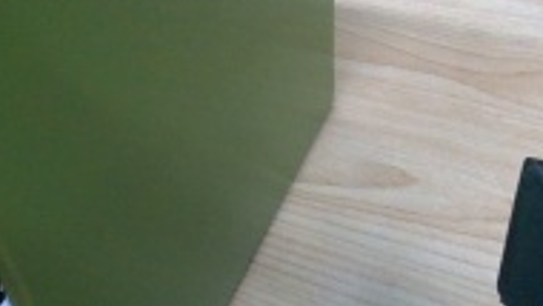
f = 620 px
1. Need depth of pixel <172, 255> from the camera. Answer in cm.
13.7 centimeters.
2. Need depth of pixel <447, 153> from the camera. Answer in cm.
21.7 centimeters.
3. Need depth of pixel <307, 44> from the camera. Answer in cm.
18.5 centimeters.
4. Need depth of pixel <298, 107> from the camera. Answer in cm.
19.3 centimeters.
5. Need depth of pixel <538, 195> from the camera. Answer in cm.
9.0 centimeters.
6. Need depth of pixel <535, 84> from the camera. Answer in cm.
23.5 centimeters.
